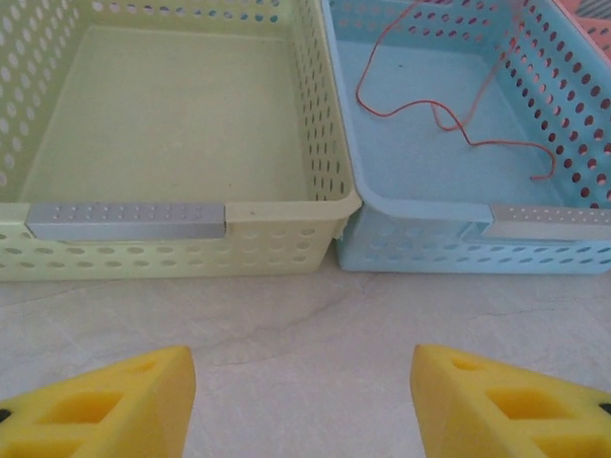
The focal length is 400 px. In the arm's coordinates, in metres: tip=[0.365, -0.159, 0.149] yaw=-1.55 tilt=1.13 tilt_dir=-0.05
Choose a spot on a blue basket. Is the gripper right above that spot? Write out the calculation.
Blue basket: pixel (452, 207)
Going straight down, the gripper lands at: (259, 451)
Gap right in the picture ≈ 0.078 m
Gap up in the picture ≈ 0.088 m
Picture right, in the arm's axes = (cos(yaw), sin(yaw)) = (cos(-1.55), sin(-1.55)) = (0.021, -1.000)
Picture up, in the arm's axes = (-sin(yaw), cos(yaw)) = (1.000, 0.021)
Move = gap right · picture right + gap up · picture up = 0.078 · (0.021, -1.000) + 0.088 · (1.000, 0.021) = (0.090, -0.076) m
Goal = tip + move = (0.365, -0.159) + (0.090, -0.076) = (0.455, -0.235) m
Length of the move = √(0.090² + (-0.076)²) = 0.118 m
Lined up (within 0.02 m)? 0.118 ≥ 0.02, so no
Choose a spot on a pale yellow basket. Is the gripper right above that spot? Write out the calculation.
Pale yellow basket: pixel (164, 100)
Going straight down, the gripper lands at: (259, 451)
Gap right in the picture ≈ -0.094 m
Gap up in the picture ≈ 0.247 m
Picture right, in the arm's axes = (cos(yaw), sin(yaw)) = (cos(-1.55), sin(-1.55)) = (0.021, -1.000)
Picture up, in the arm's axes = (-sin(yaw), cos(yaw)) = (1.000, 0.021)
Move = gap right · picture right + gap up · picture up = -0.094 · (0.021, -1.000) + 0.247 · (1.000, 0.021) = (0.245, 0.099) m
Goal = tip + move = (0.365, -0.159) + (0.245, 0.099) = (0.610, -0.060) m
Length of the move = √(0.245² + 0.099²) = 0.264 m
Lined up (within 0.02 m)? 0.264 ≥ 0.02, so no
